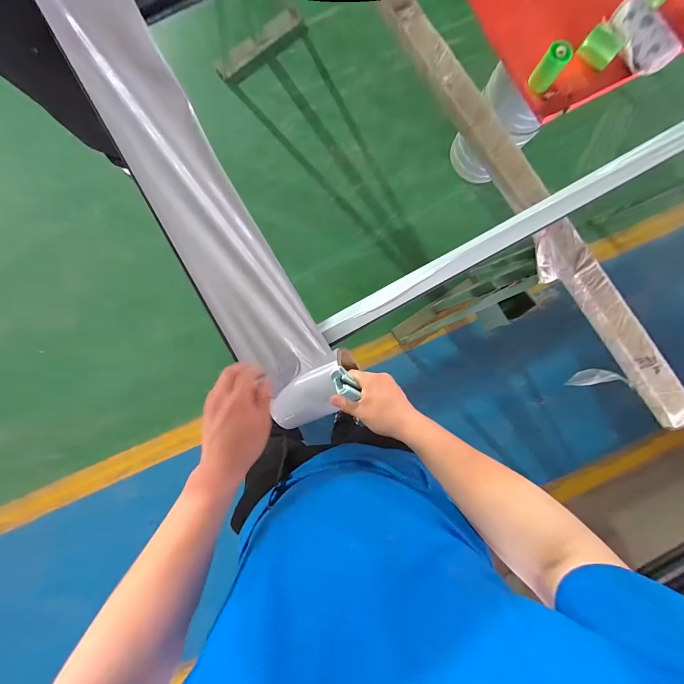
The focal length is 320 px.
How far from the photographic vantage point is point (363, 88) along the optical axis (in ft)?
4.767

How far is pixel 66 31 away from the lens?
20.00 inches

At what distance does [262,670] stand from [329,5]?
222.6cm

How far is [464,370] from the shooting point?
1459mm

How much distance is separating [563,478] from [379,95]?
208.9 cm

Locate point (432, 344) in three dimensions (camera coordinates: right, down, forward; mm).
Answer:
(413, 11, 1445)

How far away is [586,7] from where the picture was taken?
918 millimetres

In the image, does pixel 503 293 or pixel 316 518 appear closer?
pixel 316 518

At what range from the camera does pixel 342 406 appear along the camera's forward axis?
474 millimetres

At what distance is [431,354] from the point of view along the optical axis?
4.799 ft

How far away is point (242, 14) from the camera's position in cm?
134.9

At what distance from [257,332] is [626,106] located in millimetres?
2172

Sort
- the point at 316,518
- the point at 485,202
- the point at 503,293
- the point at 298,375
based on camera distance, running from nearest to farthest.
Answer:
the point at 316,518
the point at 298,375
the point at 503,293
the point at 485,202

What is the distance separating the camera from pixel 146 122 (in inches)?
19.64

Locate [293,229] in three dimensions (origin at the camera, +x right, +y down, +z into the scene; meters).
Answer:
(-0.235, -0.547, 1.532)

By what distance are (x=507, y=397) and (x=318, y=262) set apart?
1.110 meters

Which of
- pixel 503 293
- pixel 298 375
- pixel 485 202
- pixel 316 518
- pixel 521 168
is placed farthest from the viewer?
pixel 485 202

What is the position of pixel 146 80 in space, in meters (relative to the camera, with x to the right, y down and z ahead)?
(-0.310, -0.415, 0.504)

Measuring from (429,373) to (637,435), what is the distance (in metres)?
1.001

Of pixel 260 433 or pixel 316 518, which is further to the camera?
pixel 260 433

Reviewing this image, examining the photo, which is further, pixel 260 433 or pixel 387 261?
pixel 387 261

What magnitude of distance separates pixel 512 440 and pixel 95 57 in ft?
5.881

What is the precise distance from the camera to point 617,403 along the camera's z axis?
146.4cm
